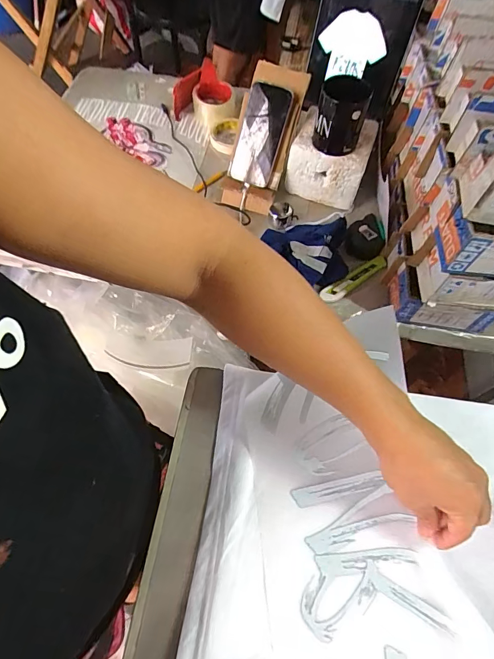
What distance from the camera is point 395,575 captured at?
368 millimetres

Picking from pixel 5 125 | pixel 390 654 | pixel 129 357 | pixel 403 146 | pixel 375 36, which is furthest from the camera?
pixel 129 357

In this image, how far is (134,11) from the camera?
7.199 feet

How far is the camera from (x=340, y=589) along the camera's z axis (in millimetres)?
362

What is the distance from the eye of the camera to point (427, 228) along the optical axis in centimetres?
58.6

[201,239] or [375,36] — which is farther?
[375,36]

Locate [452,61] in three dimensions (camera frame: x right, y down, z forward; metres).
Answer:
(0.292, -0.381, 0.539)

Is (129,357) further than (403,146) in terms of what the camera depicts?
Yes

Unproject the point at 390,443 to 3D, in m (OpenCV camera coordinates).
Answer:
(0.121, 0.096, 0.324)

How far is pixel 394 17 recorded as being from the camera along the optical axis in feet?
2.05

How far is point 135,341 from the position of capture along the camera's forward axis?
2.760 ft

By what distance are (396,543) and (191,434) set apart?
23.9 centimetres

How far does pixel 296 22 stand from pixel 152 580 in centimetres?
143.4

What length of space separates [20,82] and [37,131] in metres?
0.02

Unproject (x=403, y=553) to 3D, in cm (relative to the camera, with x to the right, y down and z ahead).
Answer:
(15.3, 21.9, 37.6)

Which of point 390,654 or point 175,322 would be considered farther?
point 175,322

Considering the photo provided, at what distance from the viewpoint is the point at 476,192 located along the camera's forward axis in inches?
16.76

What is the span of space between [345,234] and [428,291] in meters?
0.20

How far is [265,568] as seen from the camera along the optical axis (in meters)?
0.37

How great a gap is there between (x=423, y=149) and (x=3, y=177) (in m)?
0.62

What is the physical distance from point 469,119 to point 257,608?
22.88 inches

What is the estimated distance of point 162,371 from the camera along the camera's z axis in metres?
0.84

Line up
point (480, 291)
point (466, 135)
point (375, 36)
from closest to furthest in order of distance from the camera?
point (466, 135) < point (480, 291) < point (375, 36)
